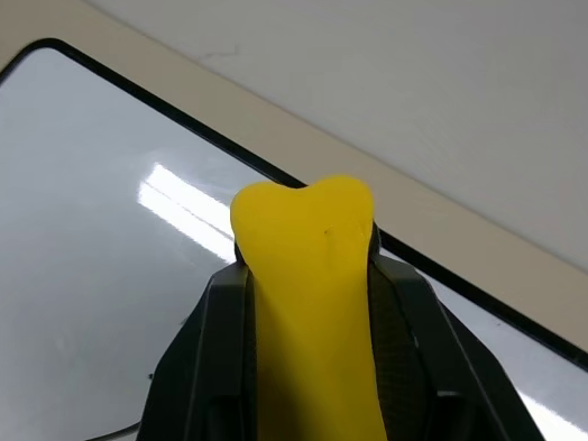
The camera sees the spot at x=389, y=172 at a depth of 14 centimeters.
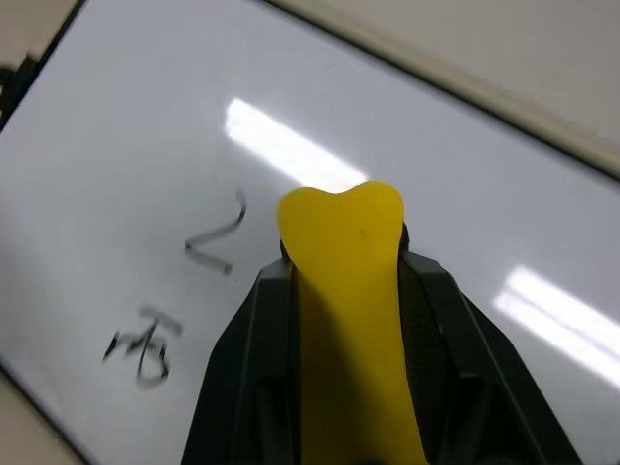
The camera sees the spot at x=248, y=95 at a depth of 16 centimeters.
